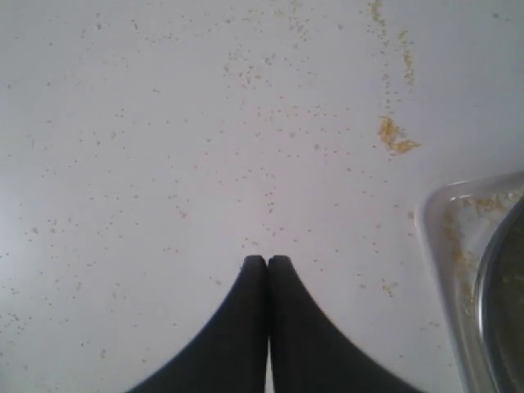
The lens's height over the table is 310 mm.
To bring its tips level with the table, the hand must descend 192 mm.
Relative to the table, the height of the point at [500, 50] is 0 mm.
